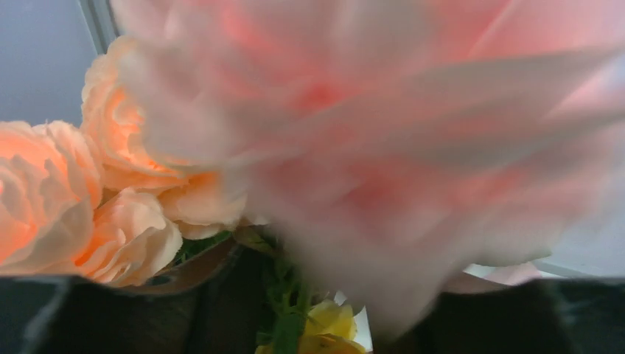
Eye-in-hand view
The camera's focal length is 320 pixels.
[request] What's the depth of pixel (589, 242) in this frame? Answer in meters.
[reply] About 0.578 m
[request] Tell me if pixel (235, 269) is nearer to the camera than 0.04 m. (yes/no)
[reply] No
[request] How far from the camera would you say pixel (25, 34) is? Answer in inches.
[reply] About 13.7 in
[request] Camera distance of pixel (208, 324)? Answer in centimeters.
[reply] About 6.5 cm
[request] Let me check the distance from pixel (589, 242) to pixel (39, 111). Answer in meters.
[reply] About 0.885 m
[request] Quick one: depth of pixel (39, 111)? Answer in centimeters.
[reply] About 38.6 cm
